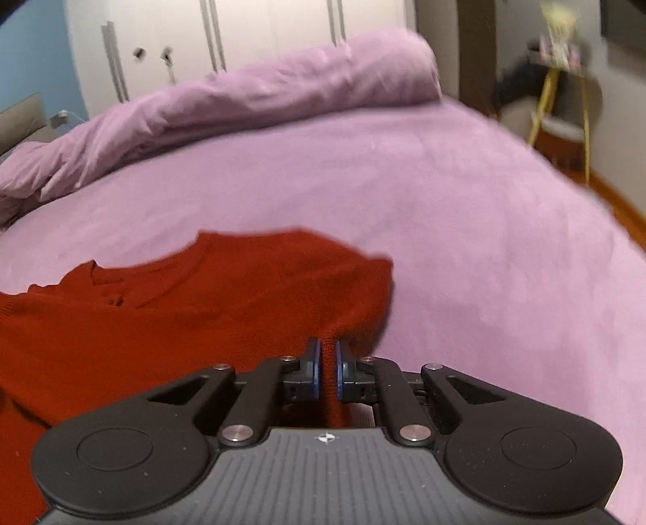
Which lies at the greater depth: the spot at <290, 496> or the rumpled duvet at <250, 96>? The rumpled duvet at <250, 96> is the farther one.
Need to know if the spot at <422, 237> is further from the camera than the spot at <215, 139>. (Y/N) N
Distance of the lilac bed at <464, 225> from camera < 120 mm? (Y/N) N
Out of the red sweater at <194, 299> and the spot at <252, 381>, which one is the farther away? The red sweater at <194, 299> is further away.
